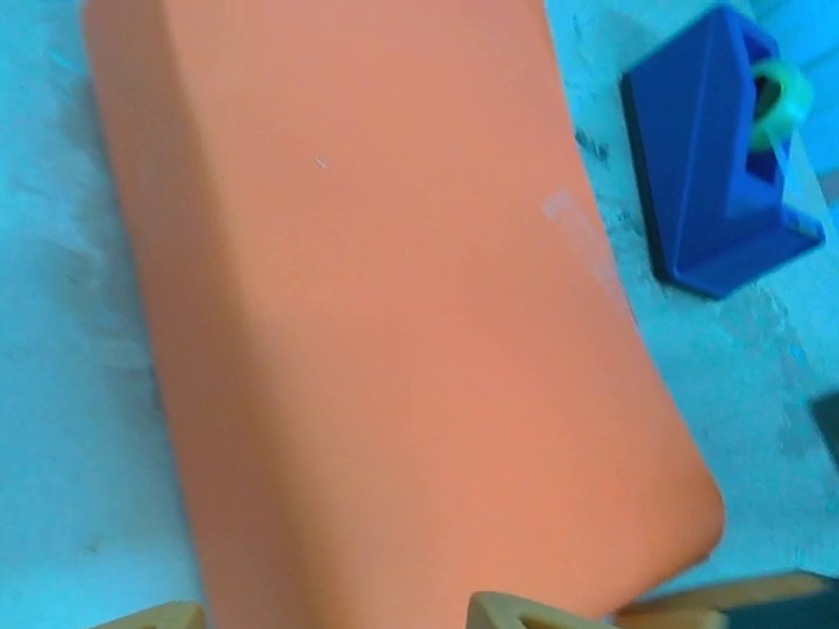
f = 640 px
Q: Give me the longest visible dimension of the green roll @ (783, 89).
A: Approximately 4.3 centimetres
